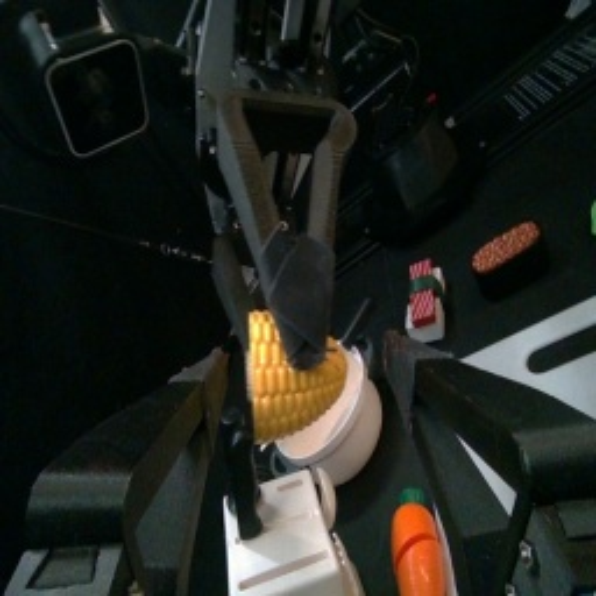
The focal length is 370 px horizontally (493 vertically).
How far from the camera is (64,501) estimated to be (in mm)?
69

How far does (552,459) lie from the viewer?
7.2 cm

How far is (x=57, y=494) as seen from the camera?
7.0 centimetres
